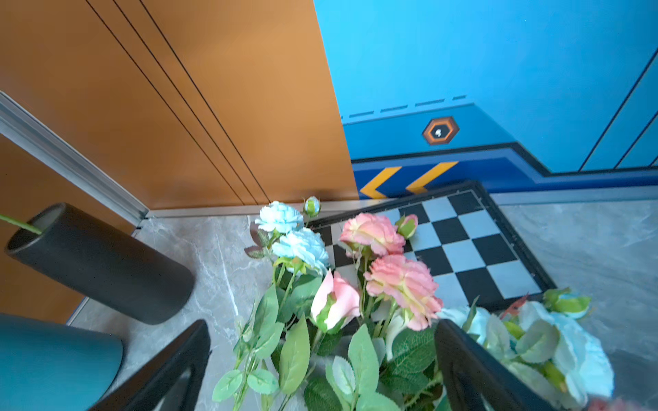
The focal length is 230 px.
Question: If the teal cylinder vase at (60, 363) were pushed to the left in the image, would it end up nearer the photo's centre?
(A) yes
(B) no
Answer: B

Question: Should a hand pushing the pink flower at (398, 277) toward the gripper rest on its right side, camera's view?
(A) no
(B) yes
Answer: B

Question: If paint floods the photo upward from the bottom, does the black vase at (81, 251) stay clear of it longer than the teal cylinder vase at (60, 363)?
(A) yes
(B) no
Answer: A

Question: To push the teal cylinder vase at (60, 363) toward the pink flower at (398, 277), should I put my hand on the left or right side of the teal cylinder vase at (60, 363), as seen from the camera?
(A) left
(B) right
Answer: A

Question: If the wrist camera were remounted upside down, on which side of the black vase at (81, 251) would the gripper show up in its photos, right or left?
(A) left
(B) right
Answer: A

